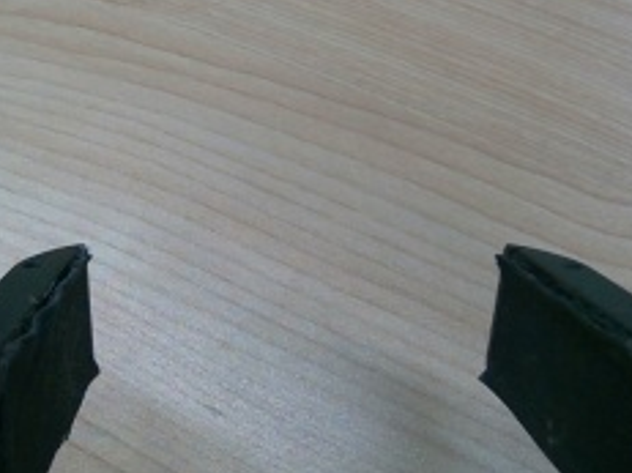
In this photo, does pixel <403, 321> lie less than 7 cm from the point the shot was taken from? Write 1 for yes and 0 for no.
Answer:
0
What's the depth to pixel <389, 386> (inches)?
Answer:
That's 5.3 in.
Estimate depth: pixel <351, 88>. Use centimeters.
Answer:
It's 17.5 cm away.
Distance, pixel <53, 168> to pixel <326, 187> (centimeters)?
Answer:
Estimated: 7.4 cm.
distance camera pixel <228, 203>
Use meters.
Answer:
Approximately 0.153 m.
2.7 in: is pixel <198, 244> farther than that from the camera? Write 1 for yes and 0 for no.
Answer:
1
